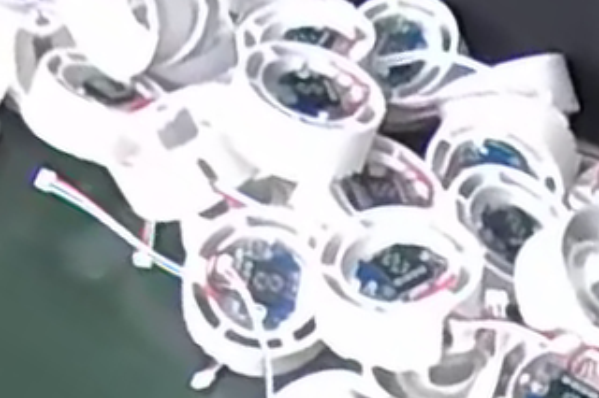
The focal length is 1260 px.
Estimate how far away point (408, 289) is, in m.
0.401
